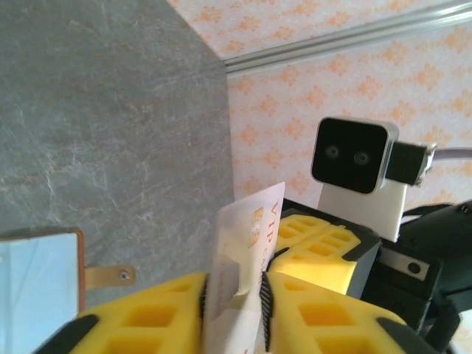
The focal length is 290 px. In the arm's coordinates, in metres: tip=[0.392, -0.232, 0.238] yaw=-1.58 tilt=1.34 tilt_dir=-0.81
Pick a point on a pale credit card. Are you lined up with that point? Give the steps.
Pale credit card: at (246, 236)
Where the gripper would land if it went straight down: left of the image
Offset right in the image ≈ -0.011 m (measured parallel to the ground, though from here the point appears right of the landing spot)
Offset up in the image ≈ 0.015 m
Image right, in the arm's axes = (cos(yaw), sin(yaw)) = (cos(-1.58), sin(-1.58)) = (-0.009, -1.000)
Image up, in the arm's axes = (-sin(yaw), cos(yaw)) = (1.000, -0.009)
Move = offset right × image right + offset up × image up = -0.011 × (-0.009, -1.000) + 0.015 × (1.000, -0.009) = (0.015, 0.011) m
Goal = tip + move = (0.392, -0.232) + (0.015, 0.011) = (0.407, -0.221) m
Distance to move = √(0.015² + 0.011²) = 0.019 m
Lined up (within 0.02 m)? 0.019 < 0.02, so yes
